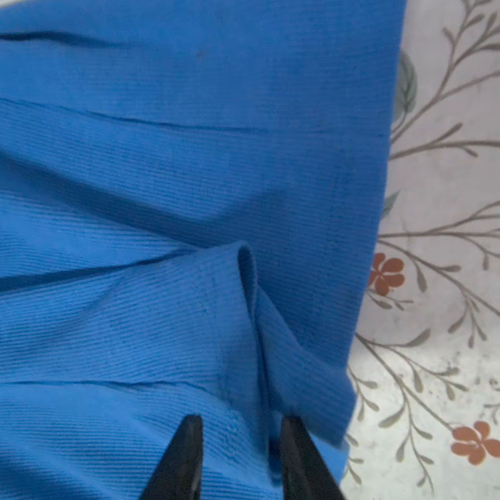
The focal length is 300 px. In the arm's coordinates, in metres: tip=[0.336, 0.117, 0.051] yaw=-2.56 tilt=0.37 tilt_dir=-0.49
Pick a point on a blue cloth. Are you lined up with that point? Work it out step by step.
Blue cloth: pixel (79, 165)
Spot straight below the gripper: (243, 416)
Offset right in the picture ≈ -0.069 m
Offset up in the picture ≈ 0.082 m
Picture right, in the arm's axes = (cos(yaw), sin(yaw)) = (cos(-2.56), sin(-2.56)) = (-0.836, -0.549)
Picture up, in the arm's axes = (-sin(yaw), cos(yaw)) = (0.549, -0.836)
Move = offset right × picture right + offset up × picture up = -0.069 × (-0.836, -0.549) + 0.082 × (0.549, -0.836) = (0.103, -0.031) m
Goal = tip + move = (0.336, 0.117) + (0.103, -0.031) = (0.439, 0.086) m
Length of the move = √(0.103² + (-0.031)²) = 0.108 m
Lined up (within 0.02 m)? 0.108 ≥ 0.02, so no
